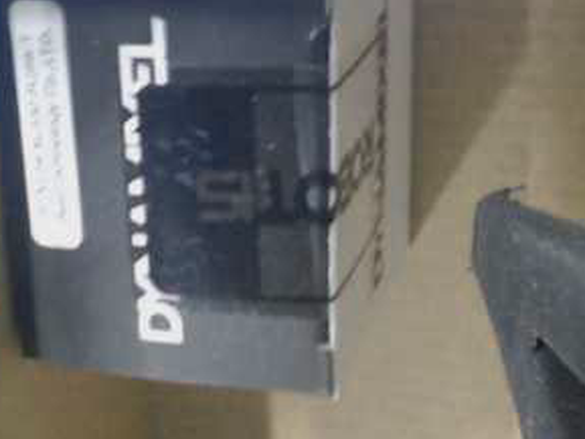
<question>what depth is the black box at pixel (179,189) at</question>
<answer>The depth of the black box at pixel (179,189) is 170 millimeters.</answer>
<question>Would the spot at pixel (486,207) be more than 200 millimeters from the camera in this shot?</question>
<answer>no</answer>
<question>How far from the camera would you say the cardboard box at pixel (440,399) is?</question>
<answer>The camera sees the cardboard box at pixel (440,399) at a depth of 232 millimeters.</answer>
